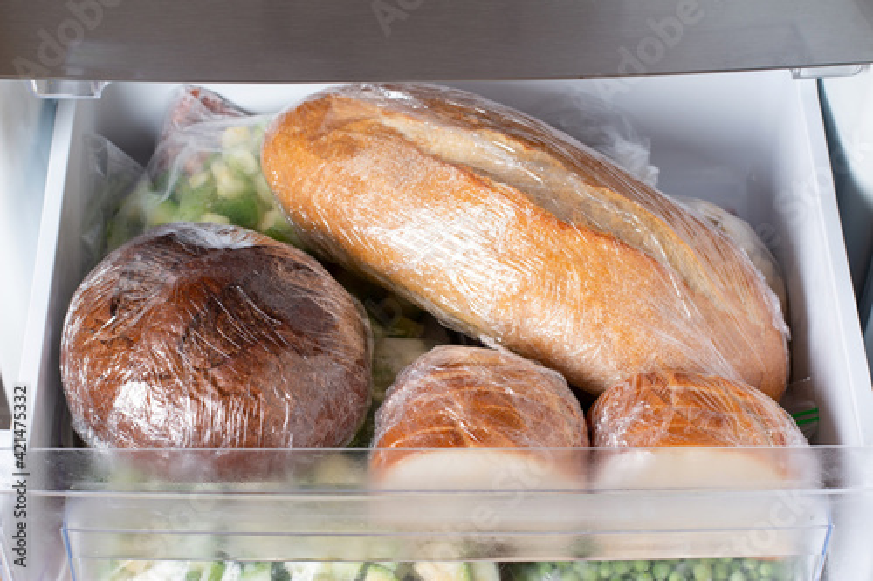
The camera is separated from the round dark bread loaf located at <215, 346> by 67 centimeters.
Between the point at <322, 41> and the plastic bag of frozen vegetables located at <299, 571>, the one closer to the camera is the point at <322, 41>.
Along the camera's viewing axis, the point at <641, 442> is 67 centimeters out.
